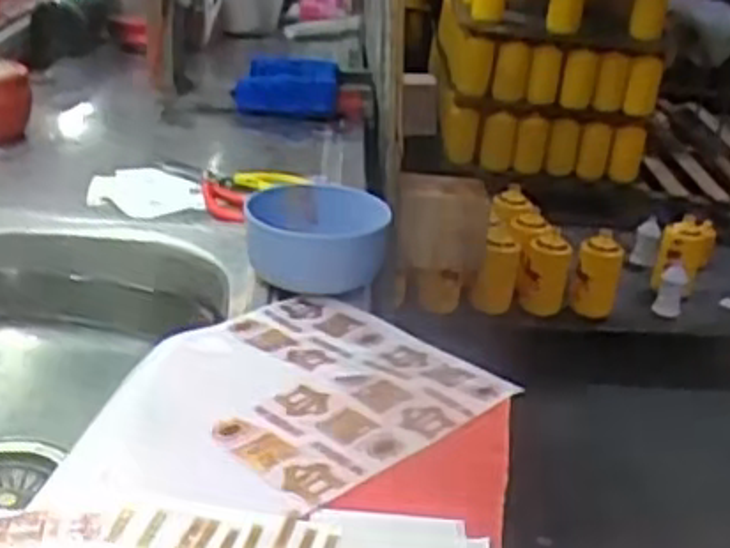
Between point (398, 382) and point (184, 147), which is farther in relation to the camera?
point (184, 147)

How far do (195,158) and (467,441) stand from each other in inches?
32.69

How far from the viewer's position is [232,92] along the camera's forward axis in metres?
1.26

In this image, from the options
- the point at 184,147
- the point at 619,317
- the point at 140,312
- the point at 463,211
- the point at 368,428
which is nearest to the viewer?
the point at 368,428

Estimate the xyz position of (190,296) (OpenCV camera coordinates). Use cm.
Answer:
(-14.7, 1.9, 85.6)

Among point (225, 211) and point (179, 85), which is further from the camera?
point (179, 85)

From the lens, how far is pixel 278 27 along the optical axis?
178.0 cm

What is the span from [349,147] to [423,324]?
1129mm

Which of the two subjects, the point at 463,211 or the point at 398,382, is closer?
the point at 398,382

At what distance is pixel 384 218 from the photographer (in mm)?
780

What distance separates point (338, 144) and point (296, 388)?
1.845 ft

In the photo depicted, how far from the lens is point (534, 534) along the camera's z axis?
1730 mm

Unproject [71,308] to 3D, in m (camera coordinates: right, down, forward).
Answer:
(-0.251, 0.030, 0.868)

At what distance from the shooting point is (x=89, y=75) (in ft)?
4.31

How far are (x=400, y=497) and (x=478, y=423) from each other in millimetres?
94

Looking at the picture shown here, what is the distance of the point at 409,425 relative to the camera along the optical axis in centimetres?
60.7

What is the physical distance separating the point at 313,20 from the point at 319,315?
4.169ft

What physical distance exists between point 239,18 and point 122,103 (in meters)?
0.44

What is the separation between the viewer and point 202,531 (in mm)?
492

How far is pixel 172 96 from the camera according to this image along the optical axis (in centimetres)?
124.5

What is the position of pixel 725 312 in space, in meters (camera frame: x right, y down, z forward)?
(0.908, 0.096, 2.630)

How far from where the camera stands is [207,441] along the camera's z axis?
56.5 cm

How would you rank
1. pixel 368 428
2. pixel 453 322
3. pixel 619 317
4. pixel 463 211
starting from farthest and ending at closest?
pixel 619 317, pixel 453 322, pixel 463 211, pixel 368 428
